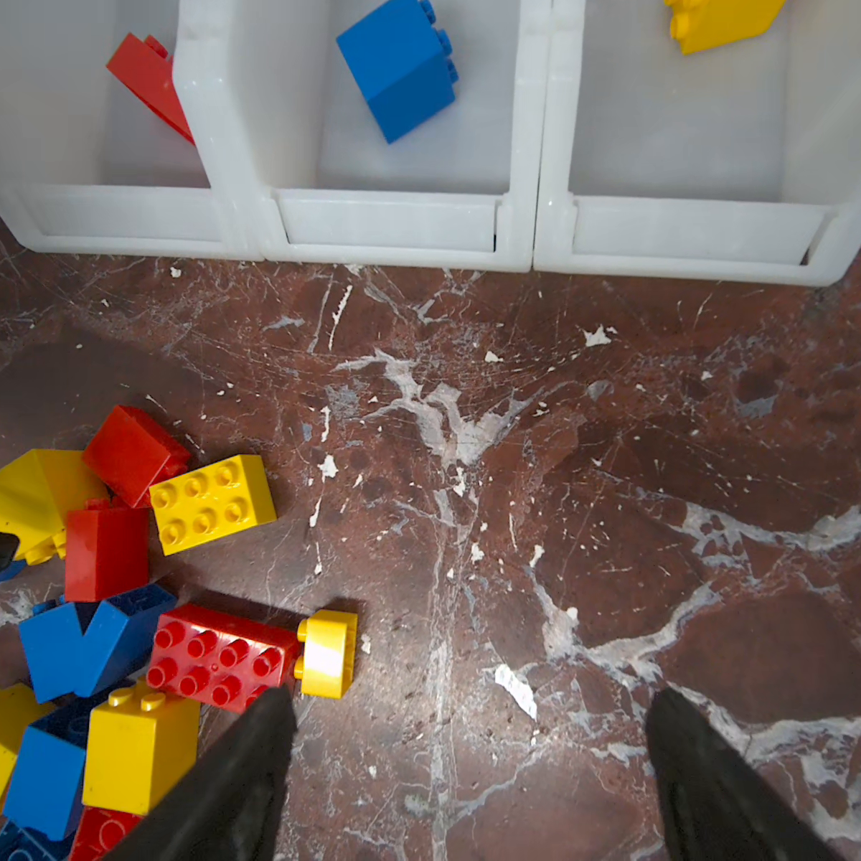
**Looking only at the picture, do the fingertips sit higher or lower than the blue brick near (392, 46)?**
lower

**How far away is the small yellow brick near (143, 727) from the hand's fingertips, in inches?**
around 7.7 inches

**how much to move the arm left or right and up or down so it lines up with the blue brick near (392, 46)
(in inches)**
1.1 inches to the left and 5.2 inches up

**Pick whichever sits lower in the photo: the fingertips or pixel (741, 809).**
pixel (741, 809)

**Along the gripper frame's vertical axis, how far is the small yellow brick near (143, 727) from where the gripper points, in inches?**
4.6 inches down

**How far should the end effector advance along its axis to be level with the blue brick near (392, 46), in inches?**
around 7.6 inches

